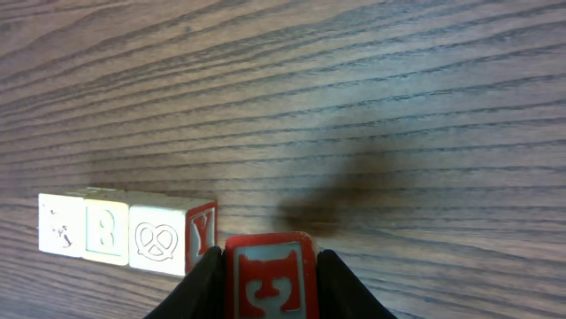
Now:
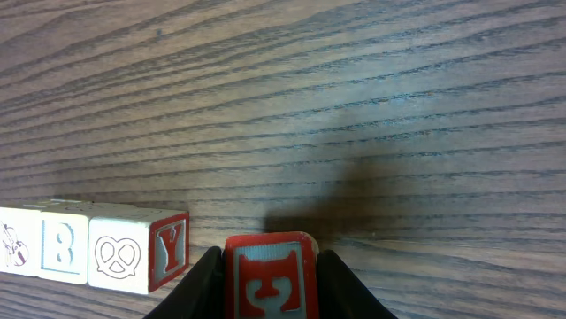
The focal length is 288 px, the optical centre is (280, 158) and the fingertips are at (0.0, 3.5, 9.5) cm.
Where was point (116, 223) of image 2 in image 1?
[154, 211]
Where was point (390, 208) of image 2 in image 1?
[409, 200]
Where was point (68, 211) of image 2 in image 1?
[108, 199]
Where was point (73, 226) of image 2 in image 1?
[114, 212]
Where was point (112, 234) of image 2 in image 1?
[151, 220]
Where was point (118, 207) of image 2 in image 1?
[152, 196]
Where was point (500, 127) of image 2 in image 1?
[518, 124]
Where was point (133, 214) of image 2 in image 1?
[168, 203]
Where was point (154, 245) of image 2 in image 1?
[189, 231]
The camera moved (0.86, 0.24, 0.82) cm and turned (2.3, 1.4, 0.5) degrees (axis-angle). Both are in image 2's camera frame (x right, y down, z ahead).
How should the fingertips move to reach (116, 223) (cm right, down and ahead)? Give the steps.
Same point in image 1: (154, 211)
Lens distortion: small
Corrected for the turn = (154, 211) rotated by (-2.3, -1.4, -0.5) degrees = (145, 225)
Parallax in x = 145 - 116 = 29 px
Pixels from centre = 145 - 280 = -135 px
Depth = (focal length × move right - pixels from centre × move ahead) / parallax = (288 × 0.86 - (-135) × 0.82) / 29 = (247.68 - (-110.7)) / 29 = 358.38 / 29 = 12.4 cm
Right of the camera = (x - centre x) × depth / focal length = (116 - 280) × 12.4 / 288 = -7.1 cm
Down from the camera = (y - centre y) × depth / focal length = (223 - 158) × 12.4 / 288 = 2.8 cm
Offset = (right, down, depth) - fingertips = (-7.1, 2.8, 12.4) - (0.0, 3.5, 9.5) = (-7.1, -0.7, 2.9) cm
Between the fingers? no
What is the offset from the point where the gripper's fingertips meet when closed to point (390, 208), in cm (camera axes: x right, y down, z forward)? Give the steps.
Same point in image 1: (409, 200)
Lens distortion: small
Corrected for the turn = (409, 200) rotated by (-2.3, -1.4, -0.5) degrees = (402, 210)
Parallax in x = 402 - 390 = 12 px
Pixels from centre = 402 - 280 = 122 px
Depth = (focal length × move right - pixels from centre × move ahead) / parallax = (288 × 0.86 - 122 × 0.82) / 12 = (247.68 - 100.04) / 12 = 147.64 / 12 = 12.3 cm
Right of the camera = (x - centre x) × depth / focal length = (390 - 280) × 12.3 / 288 = 4.7 cm
Down from the camera = (y - centre y) × depth / focal length = (208 - 158) × 12.3 / 288 = 2.1 cm
Offset = (right, down, depth) - fingertips = (4.7, 2.1, 12.3) - (0.0, 3.5, 9.5) = (4.7, -1.4, 2.8) cm
Between the fingers? no
